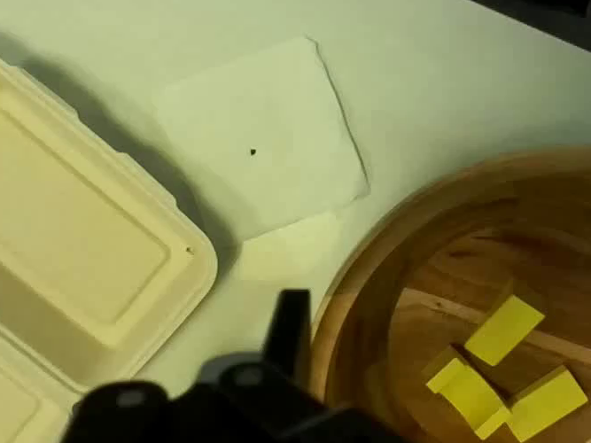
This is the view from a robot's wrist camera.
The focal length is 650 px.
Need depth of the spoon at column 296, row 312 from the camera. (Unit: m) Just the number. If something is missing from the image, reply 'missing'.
missing
please estimate depth for point column 77, row 92
(Unit: m) Just the number.
0.490
How far into the scene is the napkin at column 268, row 134, counting from the camera? (Unit: m) Just the number. If something is missing from the image, reply 'missing'.
0.476
